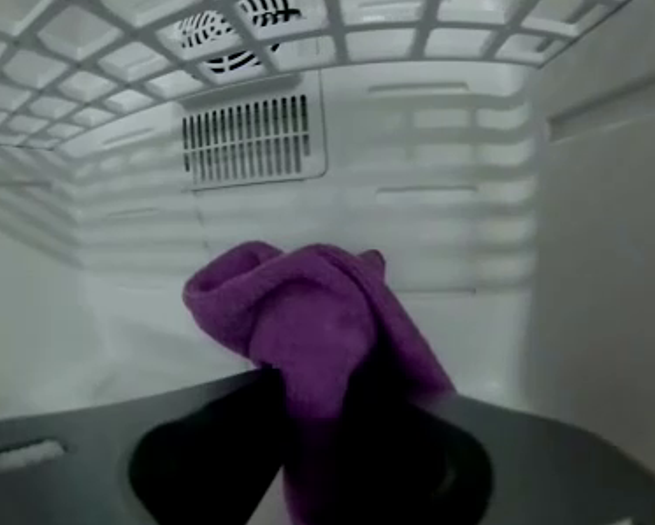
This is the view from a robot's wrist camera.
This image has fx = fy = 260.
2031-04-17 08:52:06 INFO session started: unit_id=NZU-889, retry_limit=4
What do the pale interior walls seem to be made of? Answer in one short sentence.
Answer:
They seem to be made of smooth molded plastic.
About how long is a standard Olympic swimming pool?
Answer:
A standard Olympic swimming pool is 50 meters long.
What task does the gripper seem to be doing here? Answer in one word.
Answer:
Cleaning
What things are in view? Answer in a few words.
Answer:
Purple cloth, black gripper fingers, slatted vent, white rack
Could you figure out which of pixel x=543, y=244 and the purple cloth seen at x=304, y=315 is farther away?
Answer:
Pixel x=543, y=244.
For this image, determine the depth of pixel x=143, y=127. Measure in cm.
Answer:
Approx. 15.2 centimetres.
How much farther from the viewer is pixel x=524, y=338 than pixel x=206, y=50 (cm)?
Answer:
Approx. 5.5 centimetres.
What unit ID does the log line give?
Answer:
The log line gives the unit ID as NZU-889.
